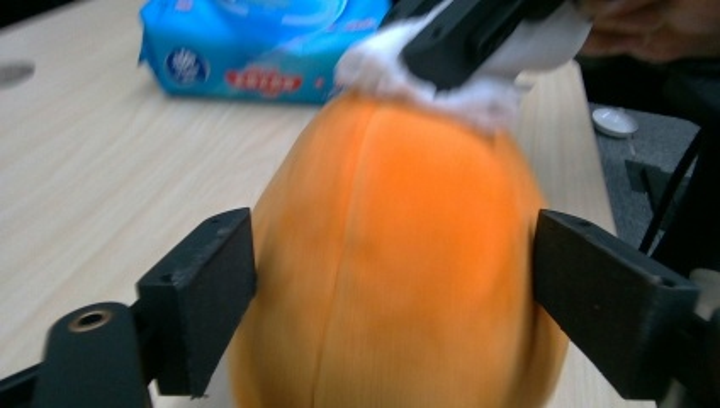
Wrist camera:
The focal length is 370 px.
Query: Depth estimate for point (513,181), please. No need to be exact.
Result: about 100 millimetres
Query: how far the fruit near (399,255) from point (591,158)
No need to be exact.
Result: about 263 millimetres
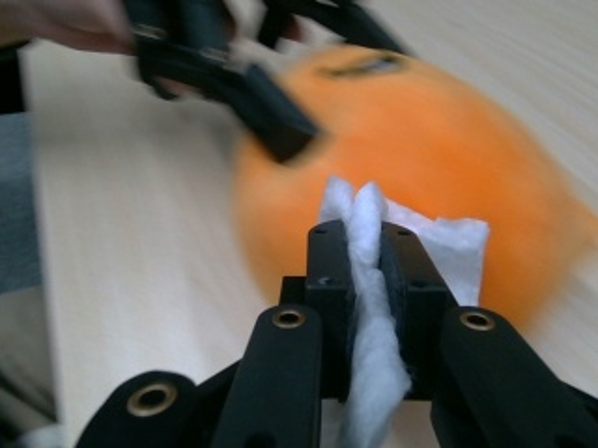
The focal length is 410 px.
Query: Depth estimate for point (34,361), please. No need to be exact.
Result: about 277 millimetres
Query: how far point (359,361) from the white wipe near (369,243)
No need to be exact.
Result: about 33 millimetres
